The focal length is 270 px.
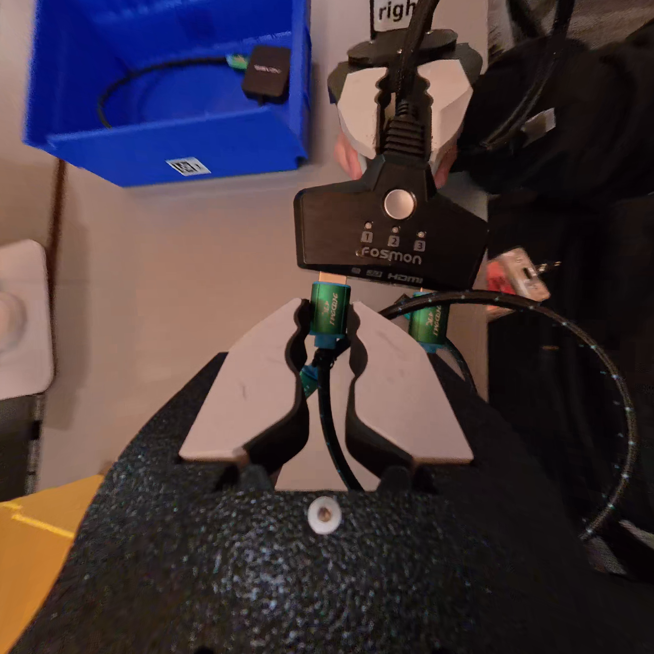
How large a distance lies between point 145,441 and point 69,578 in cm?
2.5

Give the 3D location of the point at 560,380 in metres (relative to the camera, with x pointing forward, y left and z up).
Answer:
(0.310, -0.263, -0.060)

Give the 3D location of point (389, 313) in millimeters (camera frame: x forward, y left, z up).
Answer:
(136, -31, 7)

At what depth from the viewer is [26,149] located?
0.422 m

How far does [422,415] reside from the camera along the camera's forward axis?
0.236ft

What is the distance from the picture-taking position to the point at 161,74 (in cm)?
38.6

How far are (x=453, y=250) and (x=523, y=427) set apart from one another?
29.9cm

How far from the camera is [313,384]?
139 millimetres

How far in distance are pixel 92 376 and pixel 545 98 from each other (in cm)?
59.3

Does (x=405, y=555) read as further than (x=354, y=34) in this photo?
No

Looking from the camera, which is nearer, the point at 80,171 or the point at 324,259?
the point at 324,259

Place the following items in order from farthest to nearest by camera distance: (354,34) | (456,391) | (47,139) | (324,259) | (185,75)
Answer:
(185,75), (354,34), (47,139), (324,259), (456,391)

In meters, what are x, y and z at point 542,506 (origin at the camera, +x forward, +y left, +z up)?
(0.054, -0.042, -0.035)

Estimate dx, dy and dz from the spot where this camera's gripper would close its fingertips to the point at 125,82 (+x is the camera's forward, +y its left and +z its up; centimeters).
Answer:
(25.0, 28.8, 34.0)

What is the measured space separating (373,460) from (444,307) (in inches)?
3.61

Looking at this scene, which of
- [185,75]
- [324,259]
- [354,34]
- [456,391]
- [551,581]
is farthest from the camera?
[185,75]

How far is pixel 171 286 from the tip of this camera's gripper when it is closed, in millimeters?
304

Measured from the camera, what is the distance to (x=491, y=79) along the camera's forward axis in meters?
0.242

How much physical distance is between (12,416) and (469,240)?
0.605 m

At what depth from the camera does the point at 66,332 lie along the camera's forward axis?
0.387 metres

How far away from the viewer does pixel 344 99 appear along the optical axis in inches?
6.28

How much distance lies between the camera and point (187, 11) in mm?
339

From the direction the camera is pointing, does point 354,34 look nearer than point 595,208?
No

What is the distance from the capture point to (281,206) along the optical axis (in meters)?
0.344

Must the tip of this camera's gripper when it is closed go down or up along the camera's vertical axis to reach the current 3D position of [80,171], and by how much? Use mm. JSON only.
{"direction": "up", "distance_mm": 217}

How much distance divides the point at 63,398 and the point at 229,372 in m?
0.455

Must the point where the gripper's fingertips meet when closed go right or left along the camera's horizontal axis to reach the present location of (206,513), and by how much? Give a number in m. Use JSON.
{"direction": "left", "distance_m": 0.021}
